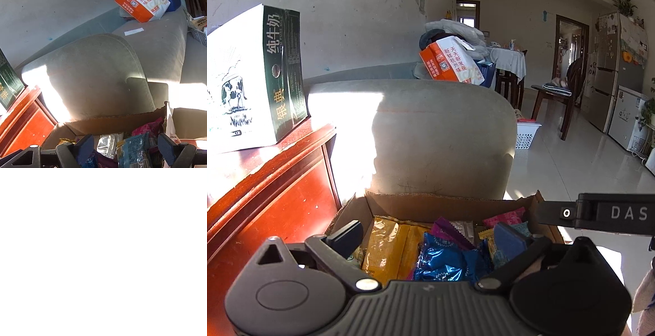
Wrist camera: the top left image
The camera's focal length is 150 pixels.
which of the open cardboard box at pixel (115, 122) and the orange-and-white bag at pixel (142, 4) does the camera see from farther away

The orange-and-white bag

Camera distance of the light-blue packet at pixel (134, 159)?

205 mm

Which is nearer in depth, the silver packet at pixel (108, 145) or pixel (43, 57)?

The silver packet at pixel (108, 145)

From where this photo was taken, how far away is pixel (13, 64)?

725 mm

